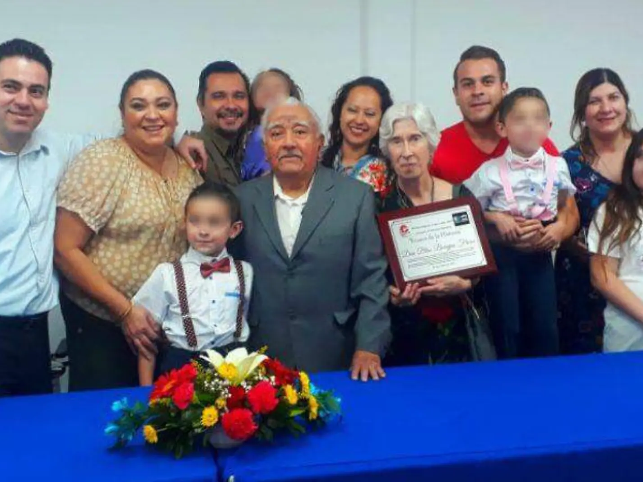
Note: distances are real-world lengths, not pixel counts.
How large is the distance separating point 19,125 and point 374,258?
134cm

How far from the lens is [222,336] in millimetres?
2568

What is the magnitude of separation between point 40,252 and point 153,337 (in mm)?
503

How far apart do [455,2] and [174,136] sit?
193 centimetres

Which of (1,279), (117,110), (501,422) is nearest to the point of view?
(501,422)

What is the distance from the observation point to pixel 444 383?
2.35 metres

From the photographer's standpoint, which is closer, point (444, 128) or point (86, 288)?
point (86, 288)

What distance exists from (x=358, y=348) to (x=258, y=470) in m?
0.87

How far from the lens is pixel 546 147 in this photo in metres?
3.01

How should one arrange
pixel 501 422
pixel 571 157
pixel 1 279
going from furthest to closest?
1. pixel 571 157
2. pixel 1 279
3. pixel 501 422

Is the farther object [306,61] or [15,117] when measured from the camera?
[306,61]

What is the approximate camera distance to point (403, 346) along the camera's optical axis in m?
2.95

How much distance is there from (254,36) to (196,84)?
407 mm

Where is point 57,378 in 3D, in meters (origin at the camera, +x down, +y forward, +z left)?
(0.65, 3.40, 1.24)

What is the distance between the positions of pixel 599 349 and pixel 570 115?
1.59 m

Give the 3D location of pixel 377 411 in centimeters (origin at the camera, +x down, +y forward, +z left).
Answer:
(50, 212, -16)

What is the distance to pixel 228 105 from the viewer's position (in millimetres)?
3230

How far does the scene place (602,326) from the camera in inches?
129

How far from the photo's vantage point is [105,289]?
2600mm

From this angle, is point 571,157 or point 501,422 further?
point 571,157

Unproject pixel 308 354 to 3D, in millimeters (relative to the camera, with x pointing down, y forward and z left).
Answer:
(406, 2601, 48)

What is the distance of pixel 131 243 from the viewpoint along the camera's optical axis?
8.79 feet

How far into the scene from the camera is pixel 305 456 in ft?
5.92
